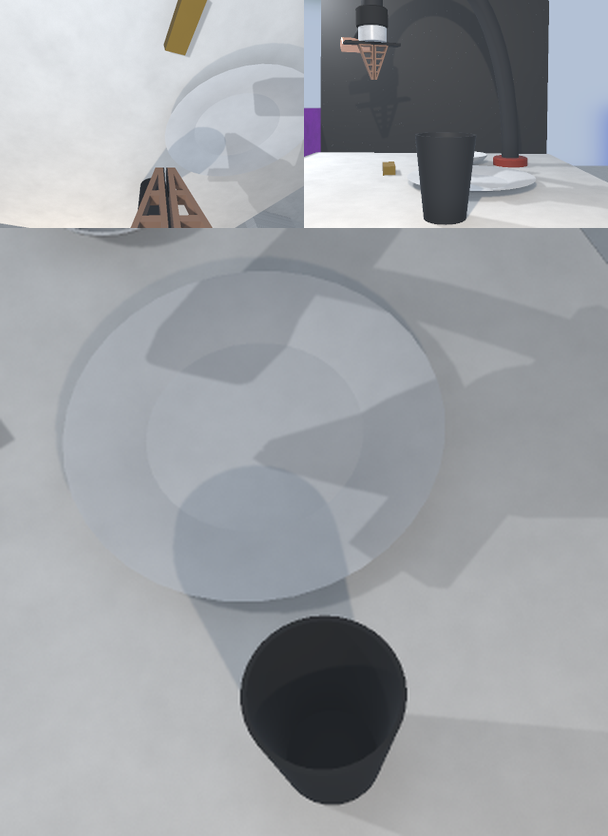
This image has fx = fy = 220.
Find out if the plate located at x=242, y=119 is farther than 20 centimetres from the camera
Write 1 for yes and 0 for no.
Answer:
1
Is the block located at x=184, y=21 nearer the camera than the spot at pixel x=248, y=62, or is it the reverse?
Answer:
block located at x=184, y=21
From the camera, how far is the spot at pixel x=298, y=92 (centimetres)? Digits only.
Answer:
33.6
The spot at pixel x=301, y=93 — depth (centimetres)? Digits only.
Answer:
33.8
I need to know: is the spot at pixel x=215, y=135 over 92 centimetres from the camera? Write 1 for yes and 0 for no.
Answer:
0
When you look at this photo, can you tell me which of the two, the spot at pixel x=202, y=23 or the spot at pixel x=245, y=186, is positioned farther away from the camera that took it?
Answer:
spot at pixel x=245, y=186
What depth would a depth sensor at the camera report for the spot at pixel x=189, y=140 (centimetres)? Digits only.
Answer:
39.4
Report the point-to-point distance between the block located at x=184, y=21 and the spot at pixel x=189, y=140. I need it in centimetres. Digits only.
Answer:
20.9
